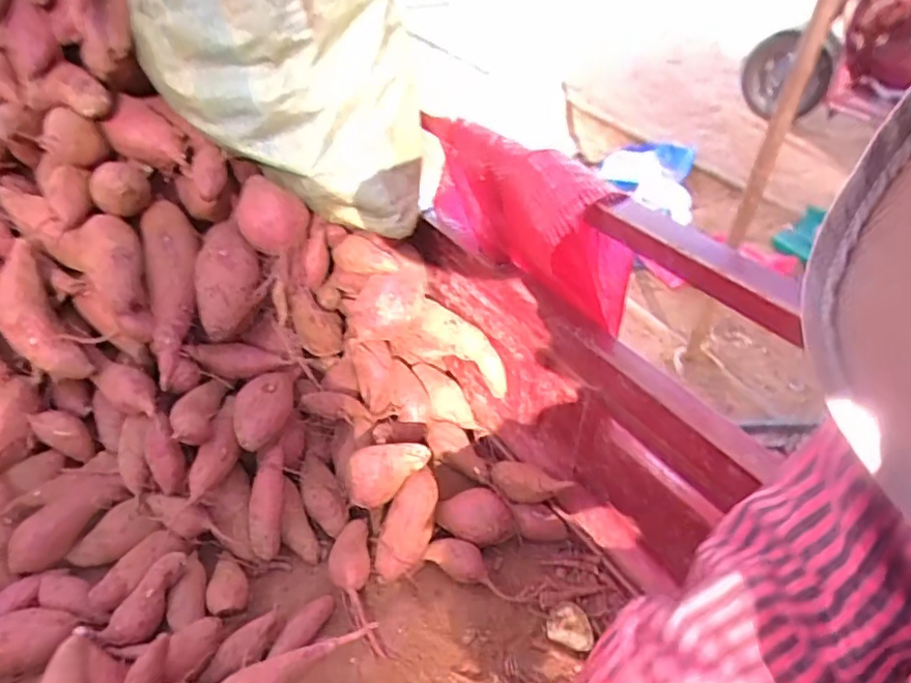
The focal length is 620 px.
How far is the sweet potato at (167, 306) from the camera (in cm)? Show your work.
Opposite edges: (151, 205), (168, 388)
Real size ≈ 23.2 cm
Size in pixels = √((168 - 151)² + (388 - 205)²) = 184 px
Distance = focal length × real size / size in pixels = 620 × 23.2 / 184 = 78.2 cm
